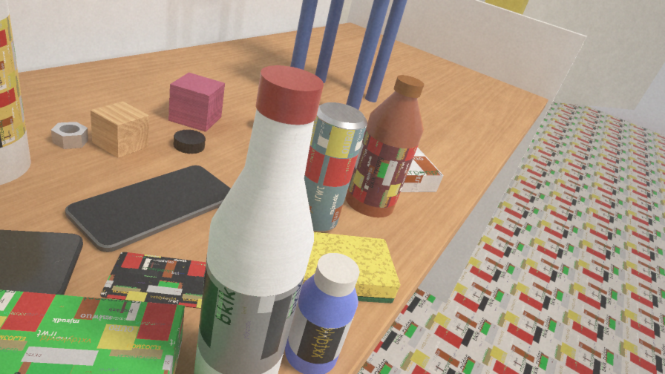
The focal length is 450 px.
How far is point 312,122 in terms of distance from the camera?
22.2 cm

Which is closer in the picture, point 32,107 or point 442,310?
point 32,107

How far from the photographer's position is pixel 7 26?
1.294 ft

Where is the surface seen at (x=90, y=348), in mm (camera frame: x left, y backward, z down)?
(150, -280, 100)

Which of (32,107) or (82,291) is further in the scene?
(32,107)

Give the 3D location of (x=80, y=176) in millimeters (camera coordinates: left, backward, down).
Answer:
(268, -482, -11)

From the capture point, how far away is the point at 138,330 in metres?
0.30

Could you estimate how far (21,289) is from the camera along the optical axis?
1.124 ft

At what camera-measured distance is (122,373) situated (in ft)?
0.89

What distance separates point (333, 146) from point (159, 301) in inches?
8.06

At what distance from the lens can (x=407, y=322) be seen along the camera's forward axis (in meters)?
1.46

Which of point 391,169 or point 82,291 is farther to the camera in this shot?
point 391,169

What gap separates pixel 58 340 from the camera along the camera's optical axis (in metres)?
0.28

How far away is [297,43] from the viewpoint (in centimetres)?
72.7

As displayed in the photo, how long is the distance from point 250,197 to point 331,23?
66.7 centimetres

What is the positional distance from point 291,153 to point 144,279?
238 mm

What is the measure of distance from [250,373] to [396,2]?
66.5cm

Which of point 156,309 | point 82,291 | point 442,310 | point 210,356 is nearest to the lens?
point 210,356

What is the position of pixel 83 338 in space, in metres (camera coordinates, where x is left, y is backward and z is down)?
(0.156, -0.285, 0.095)

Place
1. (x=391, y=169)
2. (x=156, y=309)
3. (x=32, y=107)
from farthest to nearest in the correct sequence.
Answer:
(x=32, y=107) > (x=391, y=169) > (x=156, y=309)

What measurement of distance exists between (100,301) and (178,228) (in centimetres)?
14.6

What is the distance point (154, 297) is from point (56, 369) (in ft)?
0.36

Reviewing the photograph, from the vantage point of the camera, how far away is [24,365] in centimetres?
26.3
